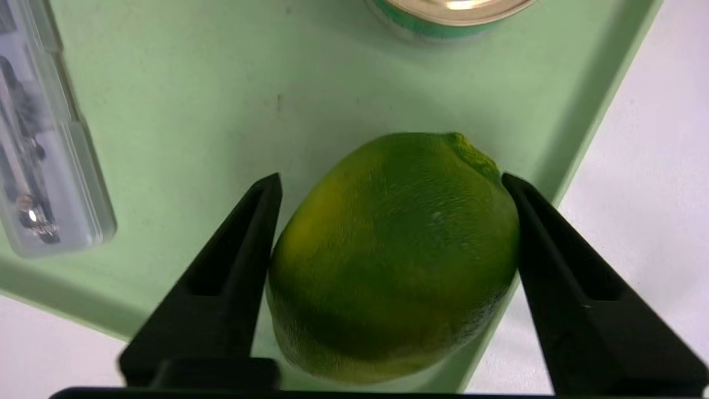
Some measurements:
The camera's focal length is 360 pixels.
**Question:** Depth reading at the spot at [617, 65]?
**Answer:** 12.7cm.

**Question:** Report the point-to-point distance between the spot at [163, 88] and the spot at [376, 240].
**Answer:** 11.0cm.

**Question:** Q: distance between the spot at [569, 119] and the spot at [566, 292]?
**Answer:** 7.8cm.

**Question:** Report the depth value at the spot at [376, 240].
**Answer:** 8.6cm.

